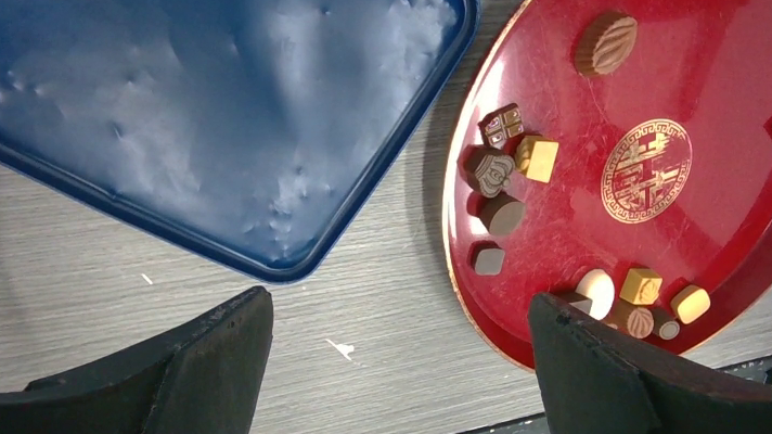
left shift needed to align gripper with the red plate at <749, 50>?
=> Nope.
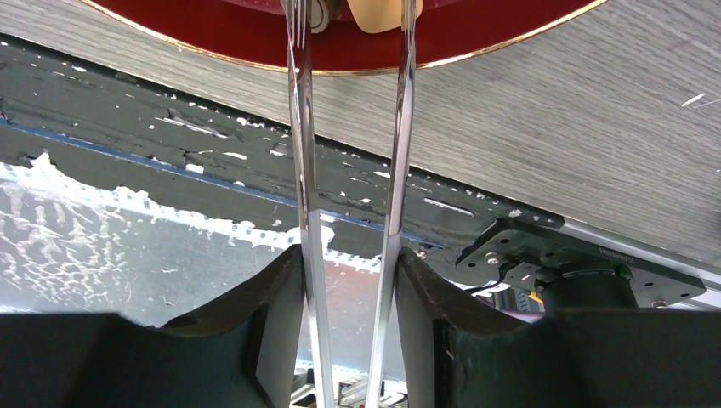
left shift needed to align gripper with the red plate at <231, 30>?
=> Yep.
